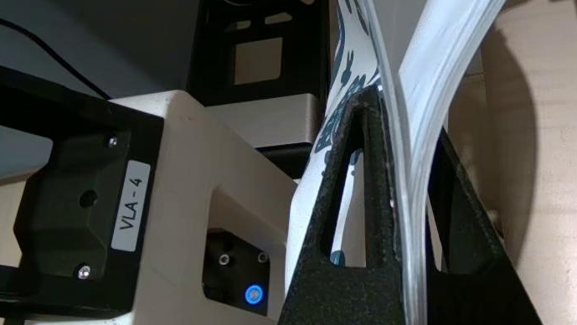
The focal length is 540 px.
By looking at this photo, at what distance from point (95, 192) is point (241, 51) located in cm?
35.9

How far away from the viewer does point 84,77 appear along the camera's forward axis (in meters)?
1.127

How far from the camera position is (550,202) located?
0.302m

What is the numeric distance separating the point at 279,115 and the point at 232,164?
19.0 cm

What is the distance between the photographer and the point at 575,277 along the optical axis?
0.283 metres

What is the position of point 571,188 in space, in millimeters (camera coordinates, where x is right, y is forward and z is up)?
(163, 299, -15)

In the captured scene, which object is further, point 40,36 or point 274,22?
point 40,36

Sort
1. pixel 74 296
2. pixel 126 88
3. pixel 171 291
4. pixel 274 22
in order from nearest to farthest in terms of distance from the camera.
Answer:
pixel 74 296 < pixel 171 291 < pixel 274 22 < pixel 126 88

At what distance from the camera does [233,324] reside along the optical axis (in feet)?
1.034

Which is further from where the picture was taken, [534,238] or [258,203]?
[258,203]

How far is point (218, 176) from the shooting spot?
311 mm

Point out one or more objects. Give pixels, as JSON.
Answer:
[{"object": "zip strip", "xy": [402, 172]}]

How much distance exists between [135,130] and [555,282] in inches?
9.15

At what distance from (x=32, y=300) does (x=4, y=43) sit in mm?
943

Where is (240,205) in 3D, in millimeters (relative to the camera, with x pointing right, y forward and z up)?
(-29, 341, -26)

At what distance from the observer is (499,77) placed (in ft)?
1.138

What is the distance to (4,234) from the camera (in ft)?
5.085

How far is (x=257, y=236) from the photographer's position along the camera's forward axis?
409mm
